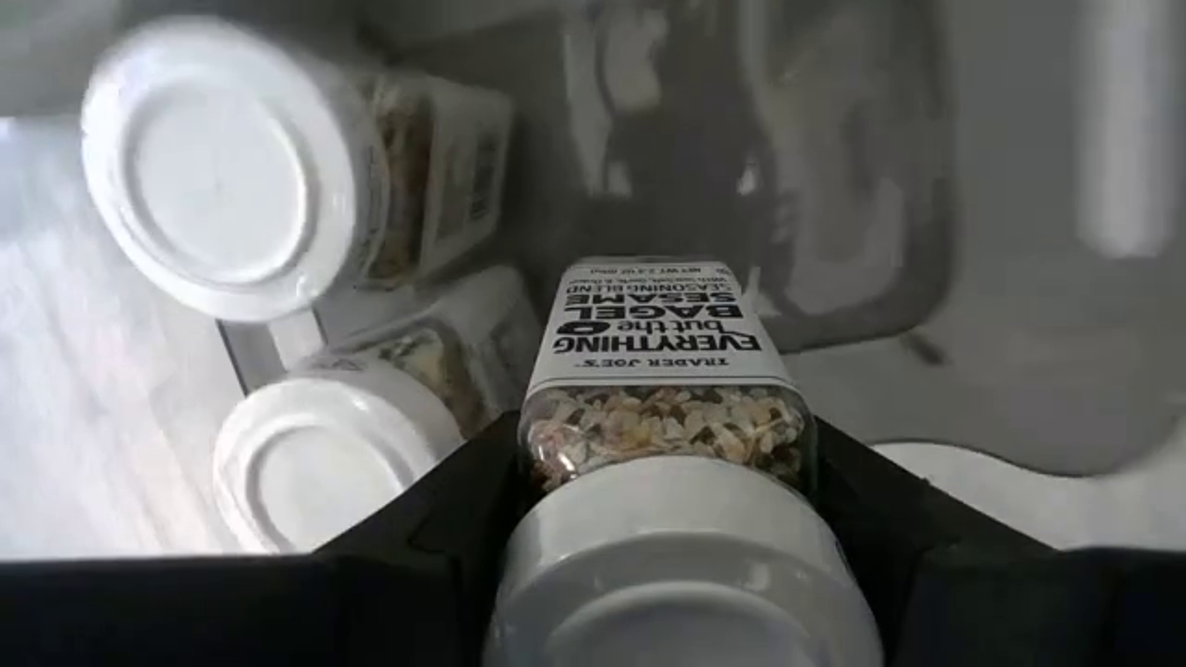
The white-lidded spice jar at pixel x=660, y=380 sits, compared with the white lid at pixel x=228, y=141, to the right in the photo.
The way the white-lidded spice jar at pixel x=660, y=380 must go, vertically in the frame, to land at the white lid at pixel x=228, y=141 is up.
